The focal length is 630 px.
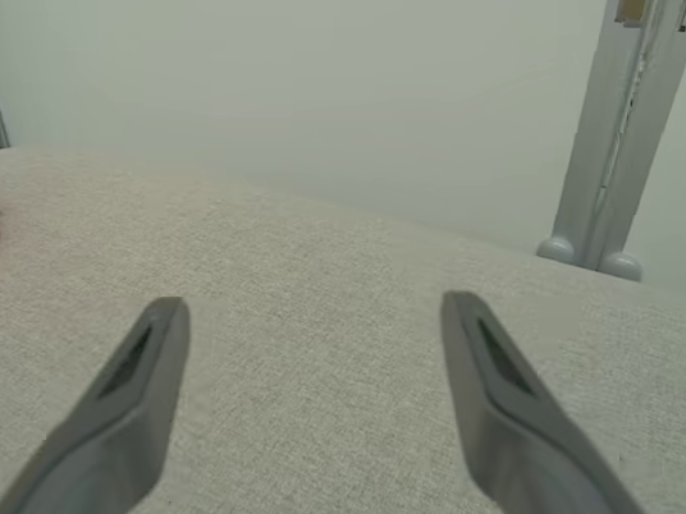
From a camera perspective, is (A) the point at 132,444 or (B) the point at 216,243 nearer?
(A) the point at 132,444

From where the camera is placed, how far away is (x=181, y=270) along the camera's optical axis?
1.250 feet

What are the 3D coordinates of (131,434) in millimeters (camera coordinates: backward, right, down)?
(-80, -28, 23)

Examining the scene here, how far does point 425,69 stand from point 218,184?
30.4cm

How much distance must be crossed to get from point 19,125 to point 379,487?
1065mm

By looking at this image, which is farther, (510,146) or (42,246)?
(510,146)

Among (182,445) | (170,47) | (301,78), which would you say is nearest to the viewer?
(182,445)

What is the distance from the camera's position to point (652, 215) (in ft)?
2.19

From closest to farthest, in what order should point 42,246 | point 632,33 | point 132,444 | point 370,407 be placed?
point 132,444 < point 370,407 < point 42,246 < point 632,33

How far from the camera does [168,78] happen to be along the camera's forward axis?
2.875 feet

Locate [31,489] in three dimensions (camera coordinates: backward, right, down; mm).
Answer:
(-68, -35, 26)

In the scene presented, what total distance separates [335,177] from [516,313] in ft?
1.60

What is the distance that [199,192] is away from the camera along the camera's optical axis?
49.8 centimetres

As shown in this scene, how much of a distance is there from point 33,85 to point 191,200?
0.71 metres

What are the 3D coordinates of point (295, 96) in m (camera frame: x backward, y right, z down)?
(-0.794, -0.061, -0.202)

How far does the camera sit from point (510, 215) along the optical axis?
28.95 inches

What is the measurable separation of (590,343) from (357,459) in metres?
0.15

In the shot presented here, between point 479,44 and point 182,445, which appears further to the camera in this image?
point 479,44

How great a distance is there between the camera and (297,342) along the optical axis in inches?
12.81

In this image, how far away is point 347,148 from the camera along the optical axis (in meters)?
0.79

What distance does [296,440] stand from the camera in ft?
0.88

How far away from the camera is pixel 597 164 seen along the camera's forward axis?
2.193 ft

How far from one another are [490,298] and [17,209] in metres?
0.34
